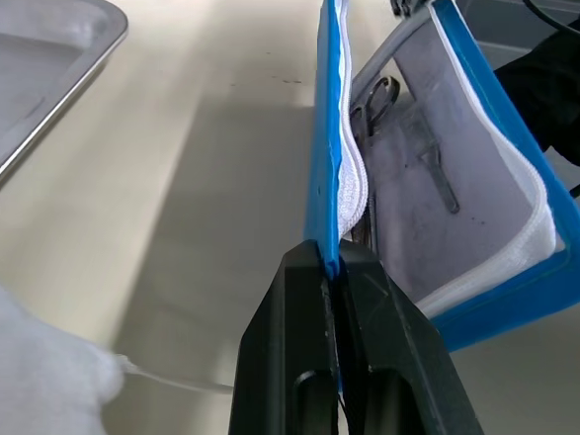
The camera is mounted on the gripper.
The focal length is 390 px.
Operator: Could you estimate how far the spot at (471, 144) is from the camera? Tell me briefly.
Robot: The depth is 0.124 meters.
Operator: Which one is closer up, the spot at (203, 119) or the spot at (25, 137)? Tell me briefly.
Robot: the spot at (25, 137)
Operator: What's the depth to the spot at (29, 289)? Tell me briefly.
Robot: I'd estimate 0.143 meters.
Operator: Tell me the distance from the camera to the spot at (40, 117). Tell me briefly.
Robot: Somewhere near 0.186 meters.
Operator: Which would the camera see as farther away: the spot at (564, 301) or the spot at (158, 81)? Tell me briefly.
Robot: The spot at (158, 81) lies farther out.
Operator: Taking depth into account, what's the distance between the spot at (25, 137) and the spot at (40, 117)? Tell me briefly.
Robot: approx 0.015 meters
